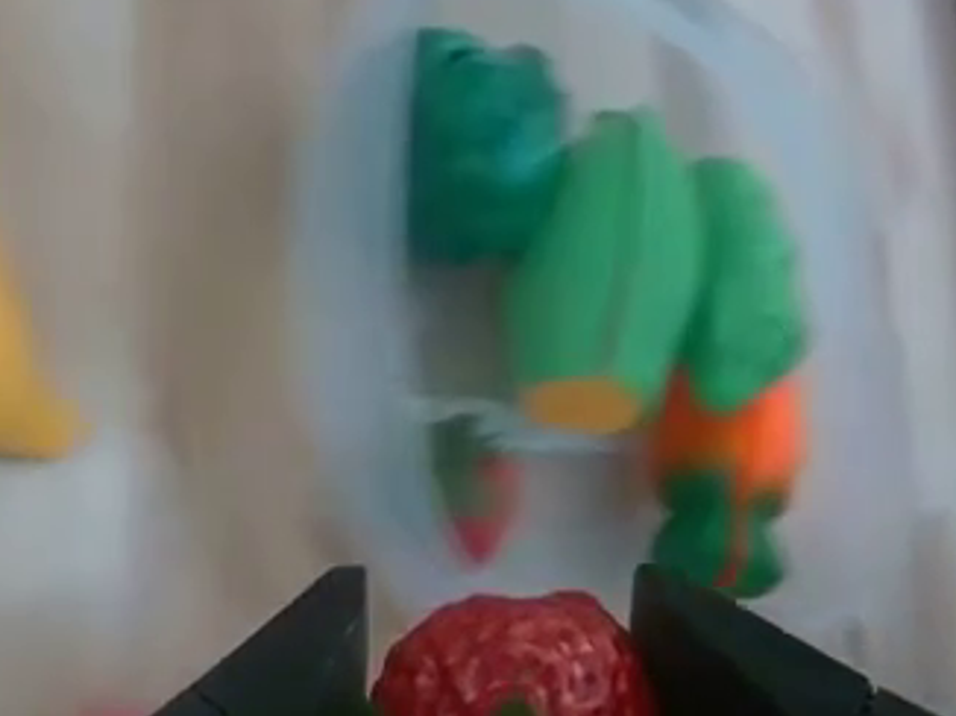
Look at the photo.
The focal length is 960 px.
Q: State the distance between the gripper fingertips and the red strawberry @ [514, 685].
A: About 2.2 cm
